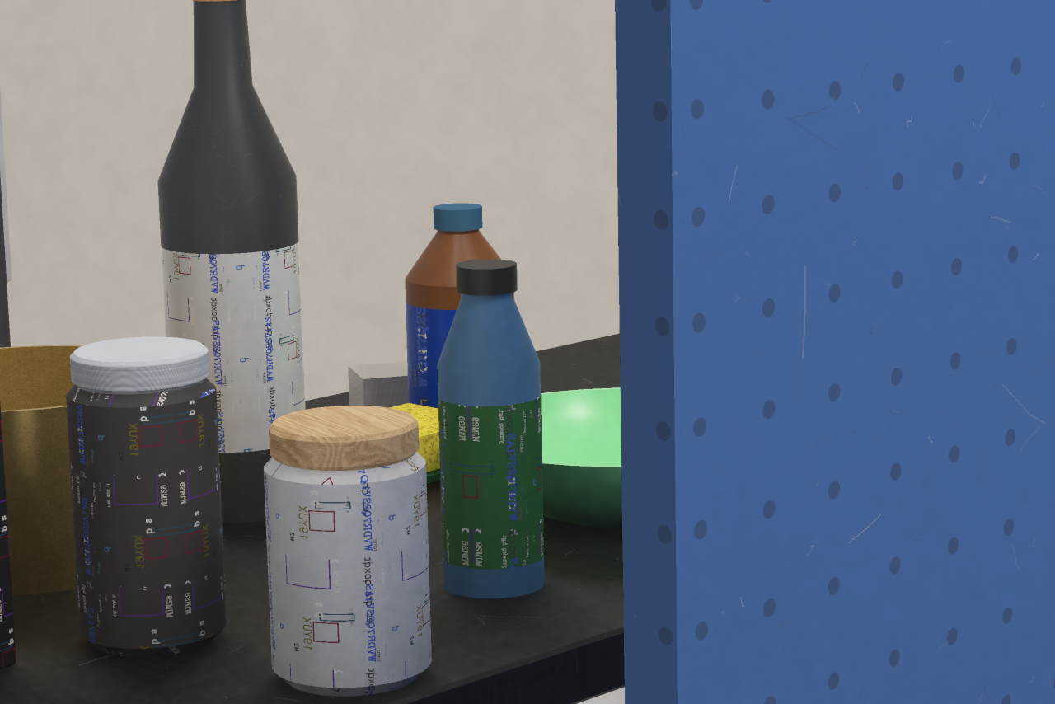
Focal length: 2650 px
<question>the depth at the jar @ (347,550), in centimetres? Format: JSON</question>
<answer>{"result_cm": 115}</answer>
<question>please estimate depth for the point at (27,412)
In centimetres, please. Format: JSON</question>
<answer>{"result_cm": 131}</answer>
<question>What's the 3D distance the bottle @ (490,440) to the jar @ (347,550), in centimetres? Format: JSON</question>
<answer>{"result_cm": 16}</answer>
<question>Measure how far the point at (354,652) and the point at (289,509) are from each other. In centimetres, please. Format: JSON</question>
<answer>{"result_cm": 7}</answer>
